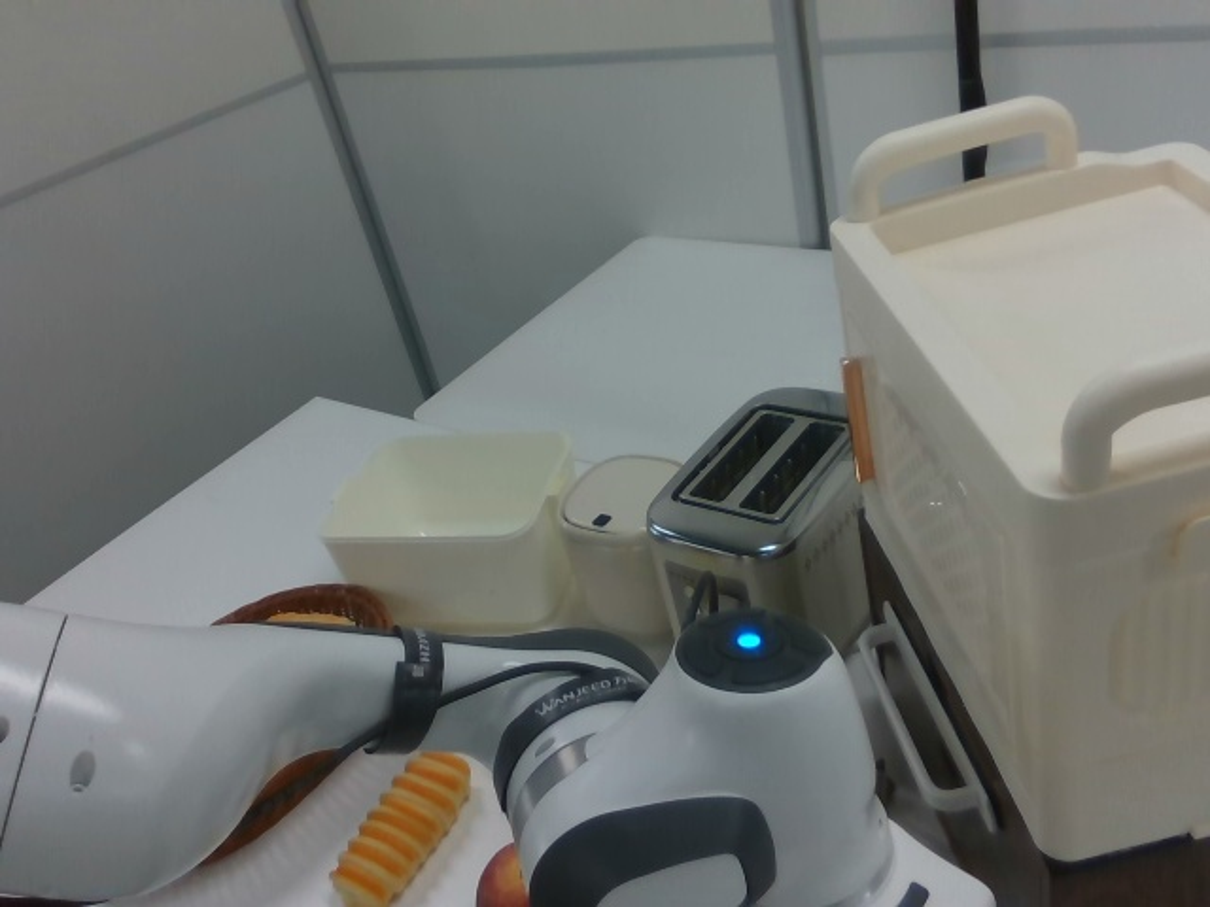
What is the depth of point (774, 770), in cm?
50.7
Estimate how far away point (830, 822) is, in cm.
52.5
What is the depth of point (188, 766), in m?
0.439
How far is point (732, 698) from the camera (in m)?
0.500
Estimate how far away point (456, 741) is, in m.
0.601
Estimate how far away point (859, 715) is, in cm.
53.2
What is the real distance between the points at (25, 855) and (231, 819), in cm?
7.9
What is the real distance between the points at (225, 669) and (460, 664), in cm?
14.2
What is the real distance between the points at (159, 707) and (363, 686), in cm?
13.4
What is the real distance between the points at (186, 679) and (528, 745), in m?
0.176
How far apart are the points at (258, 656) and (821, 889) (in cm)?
28.3
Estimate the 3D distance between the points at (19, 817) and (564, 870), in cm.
22.0
